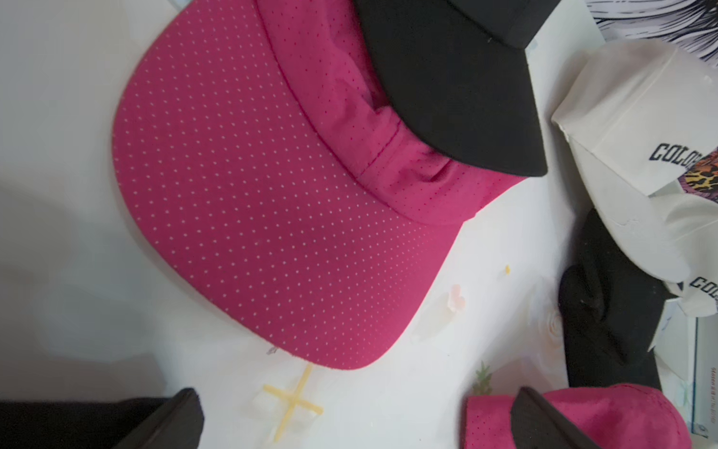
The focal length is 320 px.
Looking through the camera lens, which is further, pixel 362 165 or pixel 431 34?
pixel 431 34

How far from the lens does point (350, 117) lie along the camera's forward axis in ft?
0.45

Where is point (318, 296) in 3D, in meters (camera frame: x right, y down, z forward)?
(-0.018, 0.029, 0.140)

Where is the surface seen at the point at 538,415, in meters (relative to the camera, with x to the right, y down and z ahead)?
(0.046, 0.046, 0.082)

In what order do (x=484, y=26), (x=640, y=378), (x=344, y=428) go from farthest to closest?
(x=640, y=378) > (x=484, y=26) > (x=344, y=428)

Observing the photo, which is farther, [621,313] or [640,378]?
[640,378]

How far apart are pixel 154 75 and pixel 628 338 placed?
0.36 meters

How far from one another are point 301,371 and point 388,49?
150mm

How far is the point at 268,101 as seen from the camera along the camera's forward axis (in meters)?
0.13

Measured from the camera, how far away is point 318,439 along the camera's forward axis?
0.500ft

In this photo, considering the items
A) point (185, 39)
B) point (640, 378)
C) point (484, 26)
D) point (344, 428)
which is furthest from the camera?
point (640, 378)

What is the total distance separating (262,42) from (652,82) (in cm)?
29.8

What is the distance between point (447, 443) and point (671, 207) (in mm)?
422

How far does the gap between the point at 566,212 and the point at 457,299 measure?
0.17m

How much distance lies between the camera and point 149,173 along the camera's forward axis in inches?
4.53

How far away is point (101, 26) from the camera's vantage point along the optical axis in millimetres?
116

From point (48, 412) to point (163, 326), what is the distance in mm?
36

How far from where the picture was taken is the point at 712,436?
18.32 inches

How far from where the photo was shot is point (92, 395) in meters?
0.11

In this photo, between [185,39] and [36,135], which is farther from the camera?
[185,39]

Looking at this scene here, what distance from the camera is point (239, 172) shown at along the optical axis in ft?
0.42

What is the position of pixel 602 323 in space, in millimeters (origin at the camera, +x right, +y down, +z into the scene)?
(197, 75, 259)

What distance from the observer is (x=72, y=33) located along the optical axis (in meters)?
0.11
